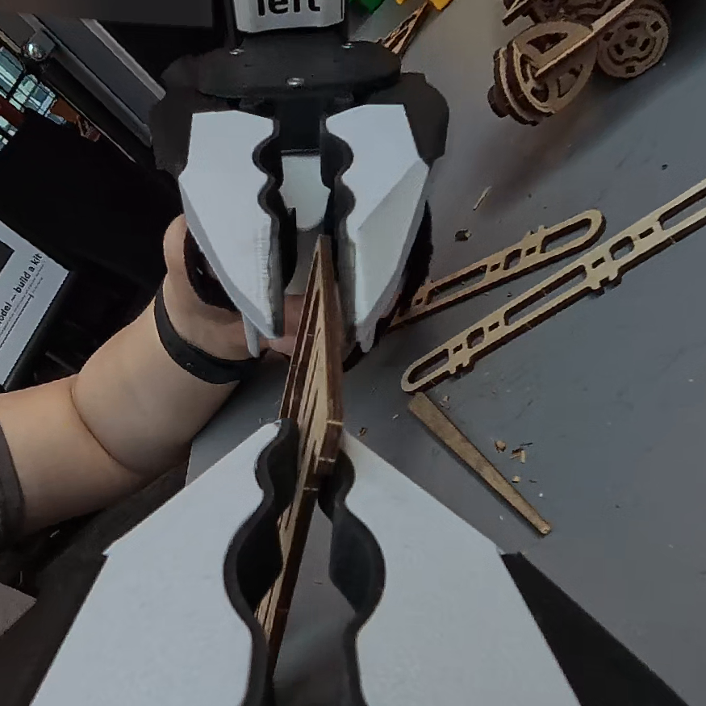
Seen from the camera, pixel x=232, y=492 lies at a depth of 106 mm.
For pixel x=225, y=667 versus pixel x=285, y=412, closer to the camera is pixel x=225, y=667.
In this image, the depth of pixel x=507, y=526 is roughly 193 mm.
